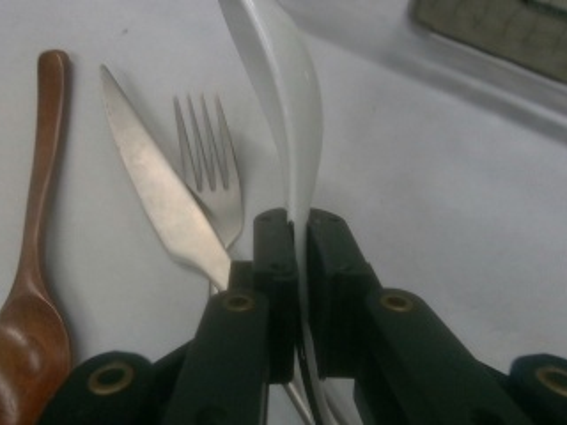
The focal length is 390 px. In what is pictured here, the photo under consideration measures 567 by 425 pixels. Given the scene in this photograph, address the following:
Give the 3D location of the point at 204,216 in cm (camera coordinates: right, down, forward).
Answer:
(-3.1, 0.2, 15.2)

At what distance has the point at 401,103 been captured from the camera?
164 millimetres

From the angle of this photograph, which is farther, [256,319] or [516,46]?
[516,46]

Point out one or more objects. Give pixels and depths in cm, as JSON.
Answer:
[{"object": "white spoon", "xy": [282, 114], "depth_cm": 9.4}]

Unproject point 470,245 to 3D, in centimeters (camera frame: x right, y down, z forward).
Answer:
(7.1, 1.2, 15.0)

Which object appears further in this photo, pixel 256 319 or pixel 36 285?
pixel 36 285

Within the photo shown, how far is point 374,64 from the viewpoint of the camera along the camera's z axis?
0.169 metres

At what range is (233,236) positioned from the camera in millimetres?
159

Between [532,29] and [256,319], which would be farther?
[532,29]

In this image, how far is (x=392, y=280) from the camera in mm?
150

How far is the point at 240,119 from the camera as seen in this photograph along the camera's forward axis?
17.1 cm

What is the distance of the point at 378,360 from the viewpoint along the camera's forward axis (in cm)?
6.1

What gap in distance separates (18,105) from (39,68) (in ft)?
0.074

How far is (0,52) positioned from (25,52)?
1.5 centimetres

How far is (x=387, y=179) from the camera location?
158 mm

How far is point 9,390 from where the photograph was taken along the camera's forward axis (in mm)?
141

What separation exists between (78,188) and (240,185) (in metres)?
0.077

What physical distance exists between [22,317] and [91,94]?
106 millimetres
